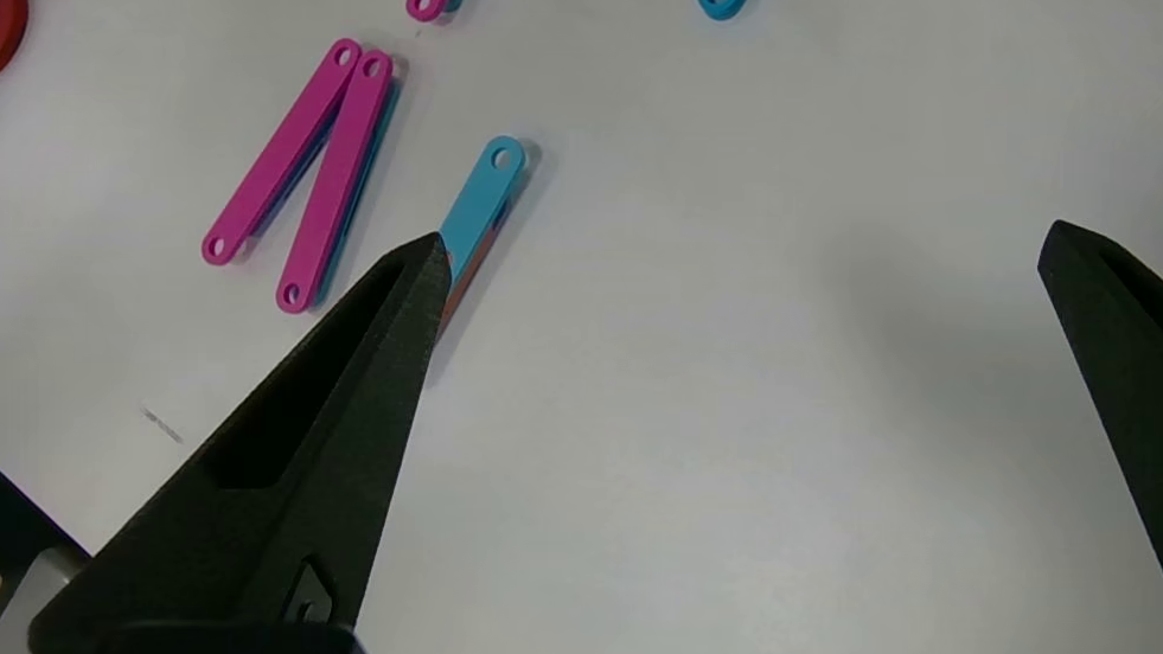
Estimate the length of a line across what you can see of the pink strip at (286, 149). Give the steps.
Physical size ≈ 13.0 cm
Edge pixels: (210, 264), (357, 44)
Size in the image = √((357 - 210)² + (264 - 44)²) = 265 px
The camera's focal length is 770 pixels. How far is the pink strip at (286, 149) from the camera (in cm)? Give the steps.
Distance = focal length × physical size / size in the image = 770 × 13.0 / 265 = 37.8 cm
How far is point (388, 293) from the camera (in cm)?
11.0
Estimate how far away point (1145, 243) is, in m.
0.255
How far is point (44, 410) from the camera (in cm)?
40.9
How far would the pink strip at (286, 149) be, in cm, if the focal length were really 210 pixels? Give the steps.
Distance = focal length × physical size / size in the image = 210 × 13.0 / 265 = 10.3 cm
